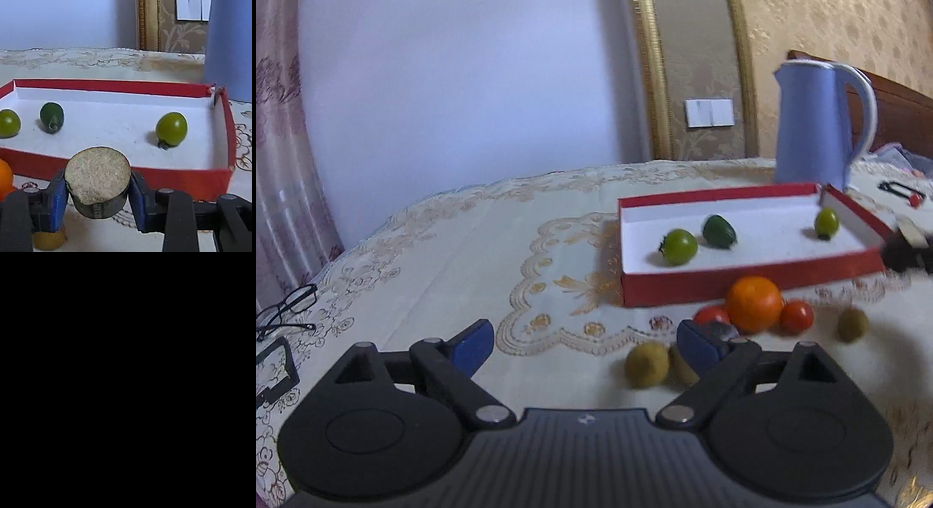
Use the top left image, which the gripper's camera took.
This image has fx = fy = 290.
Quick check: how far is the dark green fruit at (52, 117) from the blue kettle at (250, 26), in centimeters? 30.9 centimeters
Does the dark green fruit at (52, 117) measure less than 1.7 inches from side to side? Yes
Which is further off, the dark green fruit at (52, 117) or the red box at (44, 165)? The dark green fruit
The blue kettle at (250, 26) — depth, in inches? 14.3 inches
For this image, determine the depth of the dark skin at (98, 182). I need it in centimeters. 12.5 centimeters
